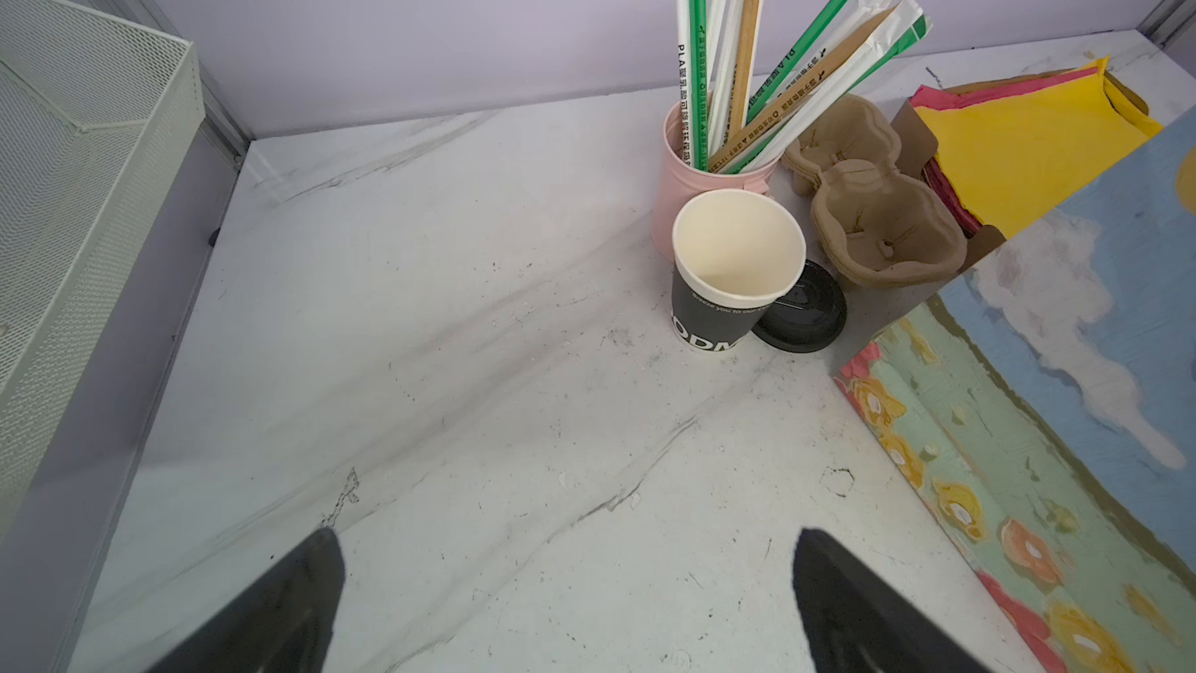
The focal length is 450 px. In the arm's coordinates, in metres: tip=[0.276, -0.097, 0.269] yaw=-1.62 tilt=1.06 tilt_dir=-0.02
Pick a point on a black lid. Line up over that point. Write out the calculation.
Black lid: at (805, 318)
Spot straight below the gripper: (592, 603)
Gap right in the picture ~ 0.187 m
Gap up in the picture ~ 0.186 m
Picture right, in the arm's axes = (cos(yaw), sin(yaw)) = (cos(-1.62), sin(-1.62)) = (-0.049, -0.999)
Picture up, in the arm's axes = (-sin(yaw), cos(yaw)) = (0.999, -0.049)
Move = gap right * picture right + gap up * picture up = 0.187 * (-0.049, -0.999) + 0.186 * (0.999, -0.049) = (0.177, -0.196) m
Target = tip + move = (0.276, -0.097) + (0.177, -0.196) = (0.453, -0.293) m
Length of the move = sqrt(0.177**2 + (-0.196)**2) = 0.264 m
Lined up before moving (within 0.02 m)? 0.264 >= 0.02, so no
